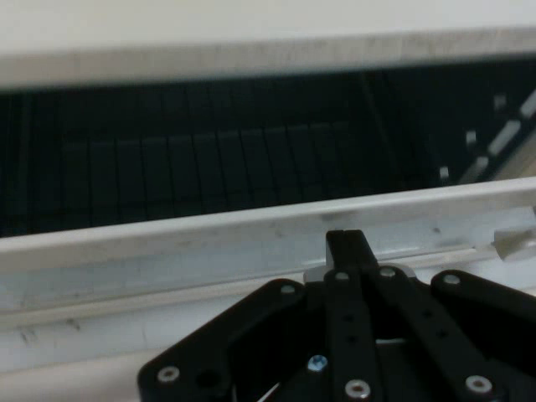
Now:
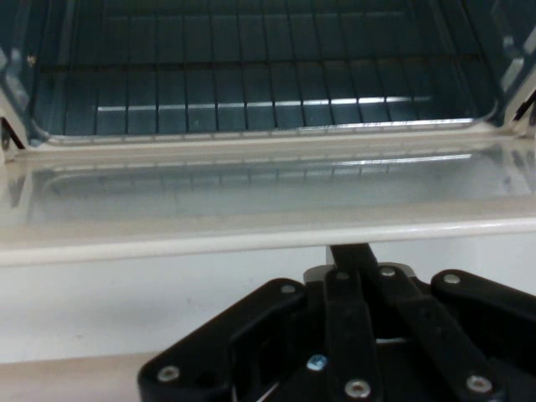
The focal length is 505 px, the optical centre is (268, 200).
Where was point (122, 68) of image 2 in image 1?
[84, 204]
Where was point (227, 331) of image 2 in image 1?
on the gripper
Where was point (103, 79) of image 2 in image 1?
[66, 218]
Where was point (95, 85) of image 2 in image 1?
[59, 225]
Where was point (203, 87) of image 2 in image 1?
[165, 217]
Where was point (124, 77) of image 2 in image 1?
[87, 213]
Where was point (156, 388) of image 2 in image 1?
on the gripper
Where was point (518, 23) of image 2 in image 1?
[449, 160]
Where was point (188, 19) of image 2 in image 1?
[146, 144]
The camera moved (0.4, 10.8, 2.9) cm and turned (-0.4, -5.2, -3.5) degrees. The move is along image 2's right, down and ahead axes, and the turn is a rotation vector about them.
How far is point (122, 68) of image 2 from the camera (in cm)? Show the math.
Match in image 1: (84, 204)
Lens distortion: small
Without the rotation = (84, 204) rotated by (0.4, 5.2, 3.5) degrees = (135, 191)
Shift in y = 191 - 68 = 123 px
Pixels from centre = 191 - 200 = -9 px
Depth = (focal length * move down - pixels from centre * move ahead) / shift = (505 * 10.8 - (-9) * 2.9) / 123 = (5454 - (-26.1)) / 123 = 5480.1 / 123 = 44.6 cm
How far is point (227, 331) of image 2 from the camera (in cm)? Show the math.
Match in image 1: it moves with the camera, so can't triangulate
Depth ~ 12.2 cm
